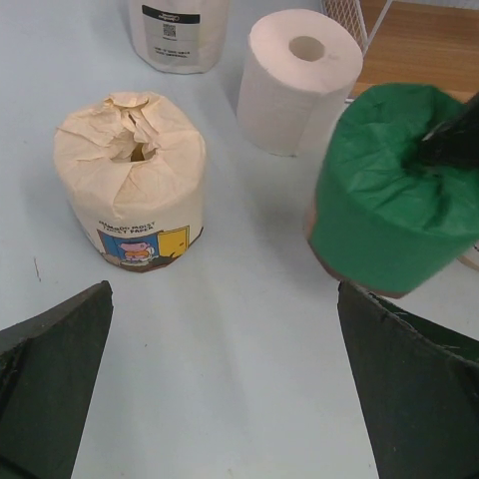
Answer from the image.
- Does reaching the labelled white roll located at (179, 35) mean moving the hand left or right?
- left
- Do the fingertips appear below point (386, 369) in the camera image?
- nope
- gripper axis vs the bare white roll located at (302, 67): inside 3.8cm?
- nope
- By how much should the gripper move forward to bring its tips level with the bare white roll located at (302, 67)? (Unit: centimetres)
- 27.3cm
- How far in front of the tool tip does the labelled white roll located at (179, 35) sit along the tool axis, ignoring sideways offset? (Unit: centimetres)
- 35.8cm
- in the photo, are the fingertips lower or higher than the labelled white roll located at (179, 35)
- lower
